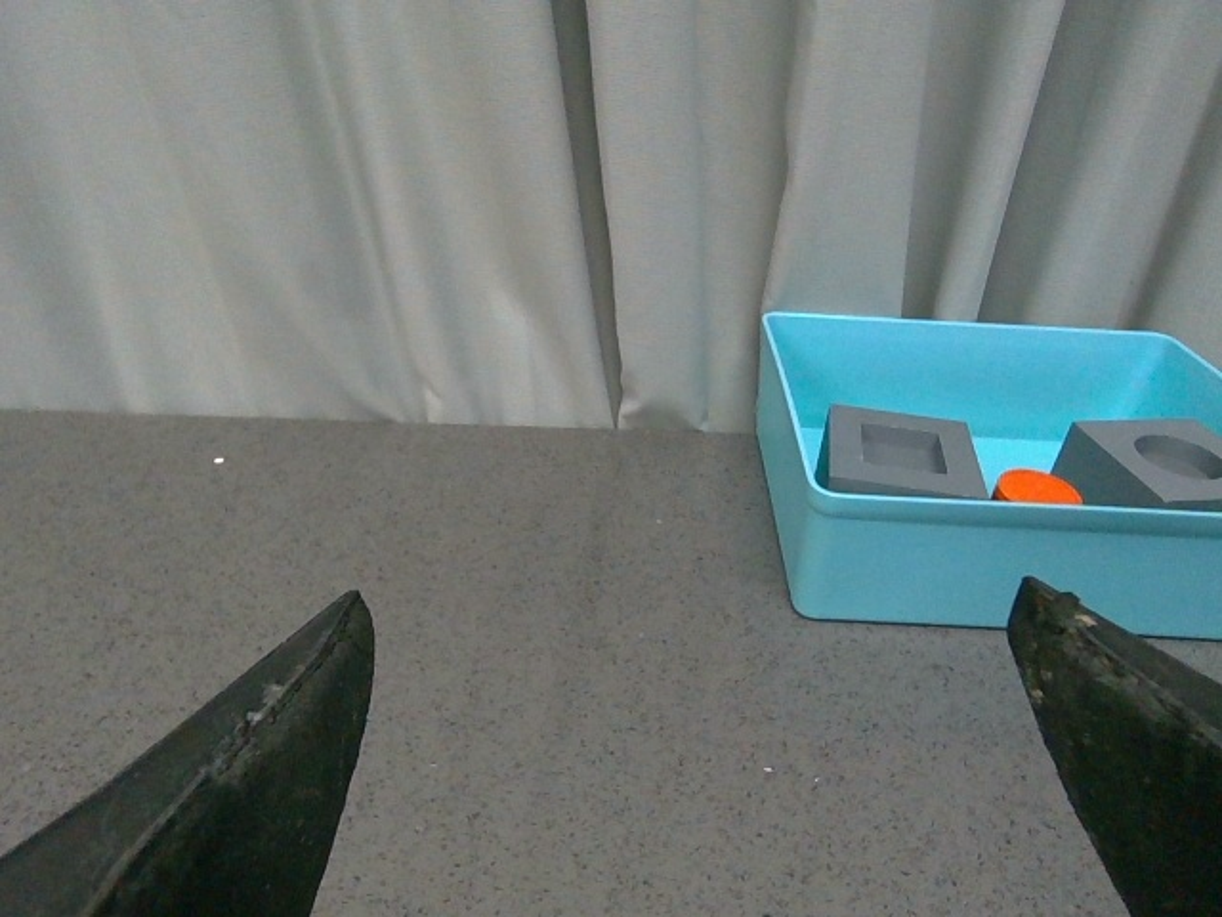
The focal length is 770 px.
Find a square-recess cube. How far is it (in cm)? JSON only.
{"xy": [888, 453], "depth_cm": 48.6}
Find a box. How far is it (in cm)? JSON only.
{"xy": [867, 554], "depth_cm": 42.8}
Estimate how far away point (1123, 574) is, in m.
0.427
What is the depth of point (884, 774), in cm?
38.0
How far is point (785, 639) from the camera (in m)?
0.456
